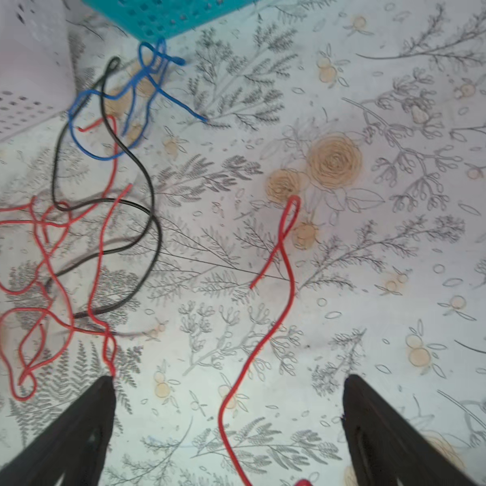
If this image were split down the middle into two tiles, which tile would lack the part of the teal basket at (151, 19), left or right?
right
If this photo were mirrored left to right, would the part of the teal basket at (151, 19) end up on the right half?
yes
